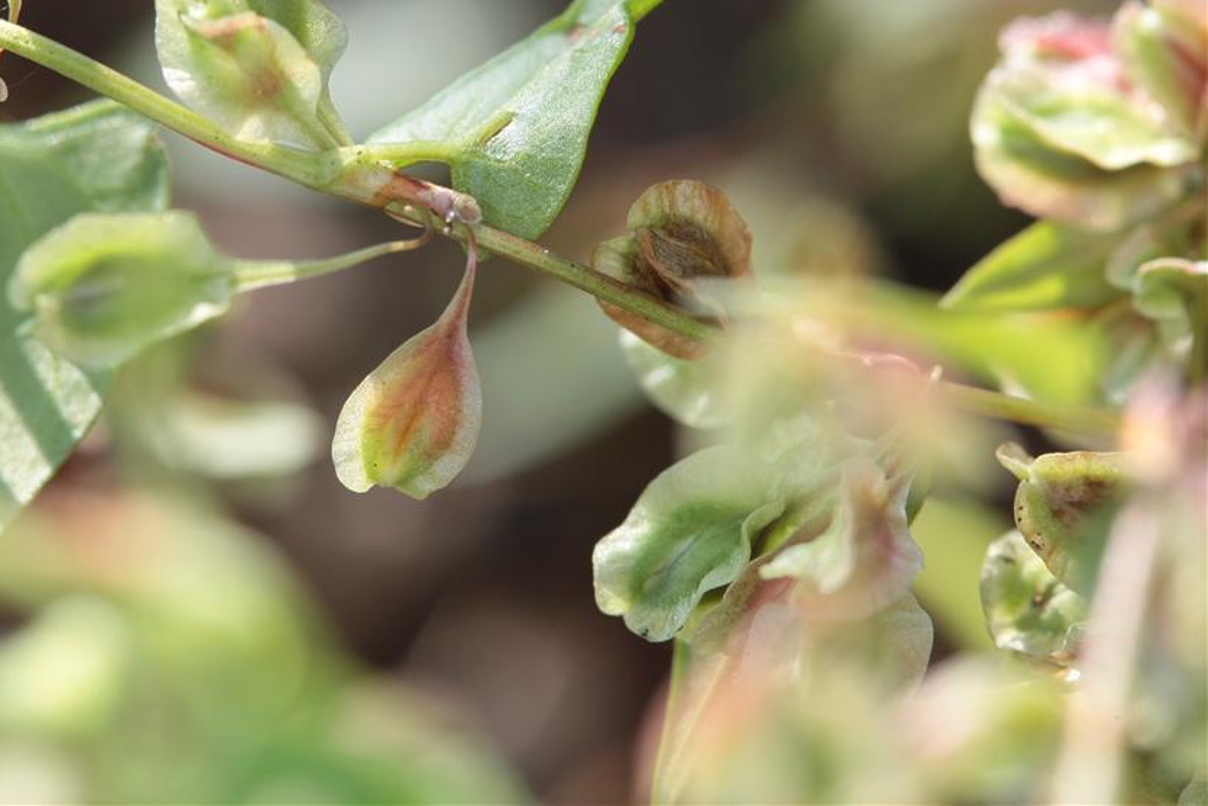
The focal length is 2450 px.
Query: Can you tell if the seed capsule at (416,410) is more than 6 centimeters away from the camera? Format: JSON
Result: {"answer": true}
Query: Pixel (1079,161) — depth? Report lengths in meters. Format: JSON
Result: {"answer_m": 0.128}
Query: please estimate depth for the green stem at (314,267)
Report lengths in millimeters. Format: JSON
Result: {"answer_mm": 105}
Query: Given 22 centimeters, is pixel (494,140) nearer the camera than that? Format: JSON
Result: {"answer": true}
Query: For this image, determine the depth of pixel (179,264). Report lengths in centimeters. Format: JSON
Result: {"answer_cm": 10.4}
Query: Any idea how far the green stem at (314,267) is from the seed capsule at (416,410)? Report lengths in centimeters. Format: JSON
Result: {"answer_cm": 0.8}
